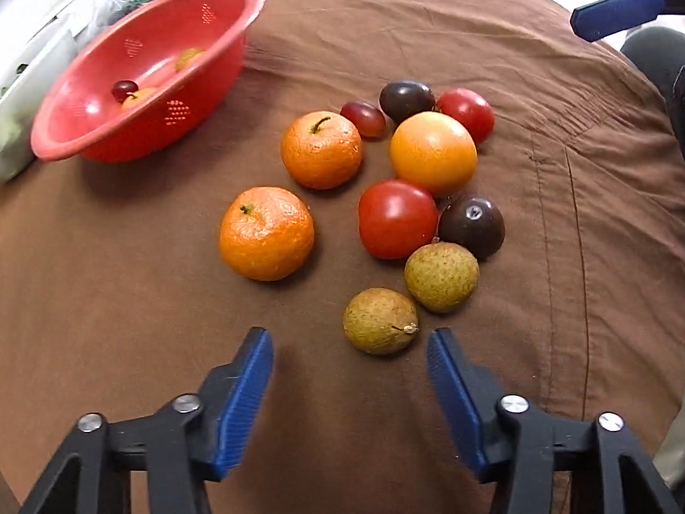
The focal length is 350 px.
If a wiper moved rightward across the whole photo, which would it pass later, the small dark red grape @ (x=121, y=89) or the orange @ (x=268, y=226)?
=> The orange
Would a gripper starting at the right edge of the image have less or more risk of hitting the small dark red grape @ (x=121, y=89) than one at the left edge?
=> Less
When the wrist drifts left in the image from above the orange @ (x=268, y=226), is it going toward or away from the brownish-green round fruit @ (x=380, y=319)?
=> Away from
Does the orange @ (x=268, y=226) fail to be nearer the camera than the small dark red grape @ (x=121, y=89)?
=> No
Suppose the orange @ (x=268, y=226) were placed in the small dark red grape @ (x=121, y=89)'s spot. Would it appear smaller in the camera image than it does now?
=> Yes
